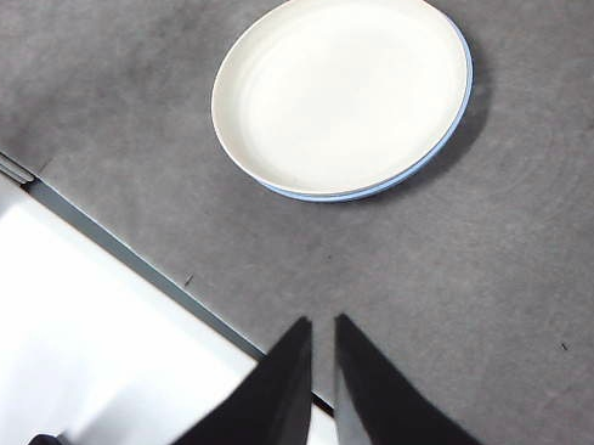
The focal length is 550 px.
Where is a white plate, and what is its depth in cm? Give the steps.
Pixel: (341, 91)
Endpoints: (254, 178), (428, 4)
Size in pixels = sqrt((428 - 254)^2 + (178 - 4)^2) = 246 px
Real size: about 19.6 cm
Distance = focal length * real size / size in pixels = 550 * 19.6 / 246 = 43.8 cm
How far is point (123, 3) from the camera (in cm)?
61.2
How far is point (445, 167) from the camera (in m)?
0.40
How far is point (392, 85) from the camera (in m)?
0.44
